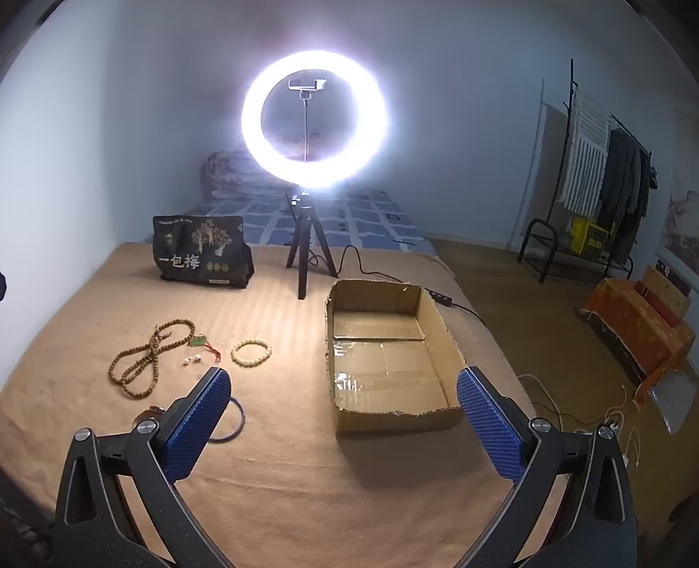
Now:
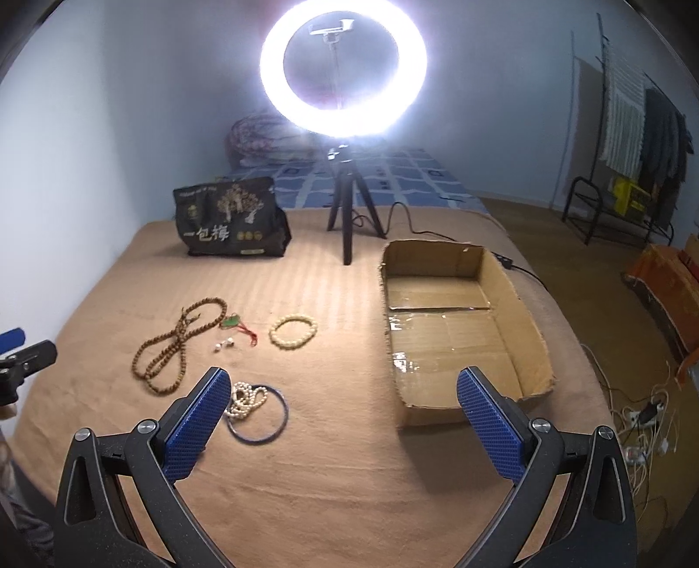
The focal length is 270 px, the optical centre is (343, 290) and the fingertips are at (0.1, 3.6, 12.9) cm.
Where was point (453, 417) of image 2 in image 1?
[383, 427]
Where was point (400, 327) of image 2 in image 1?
[342, 353]
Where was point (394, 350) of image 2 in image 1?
[335, 372]
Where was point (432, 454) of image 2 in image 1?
[365, 456]
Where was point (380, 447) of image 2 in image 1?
[321, 449]
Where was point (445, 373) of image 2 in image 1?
[379, 391]
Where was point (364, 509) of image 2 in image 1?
[308, 499]
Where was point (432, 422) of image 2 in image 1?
[365, 430]
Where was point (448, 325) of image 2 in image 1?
[385, 353]
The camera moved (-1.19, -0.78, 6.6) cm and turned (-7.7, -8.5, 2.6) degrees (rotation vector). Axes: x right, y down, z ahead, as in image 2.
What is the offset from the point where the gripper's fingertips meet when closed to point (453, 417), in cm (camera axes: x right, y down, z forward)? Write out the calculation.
In image 1: (383, 427)
Lens distortion: too large to triangulate
Estimated depth ≈ 20.8 cm
Right of the camera ≈ 9.8 cm
Down from the camera ≈ 11.4 cm
From the fingertips = (right, down, depth) - fingertips = (9.8, 11.4, 20.8) - (0.1, 3.6, 12.9) = (9.7, 7.8, 7.9) cm
Between the fingers? no
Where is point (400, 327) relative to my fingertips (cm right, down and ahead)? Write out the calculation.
In image 1: (342, 353)
Lens distortion: too large to triangulate
Estimated depth ≈ 34.0 cm
Right of the camera ≈ 7.3 cm
Down from the camera ≈ 4.8 cm
From the fingertips = (right, down, depth) - fingertips = (7.3, 4.8, 34.0) - (0.1, 3.6, 12.9) = (7.2, 1.2, 21.1) cm
Between the fingers? no
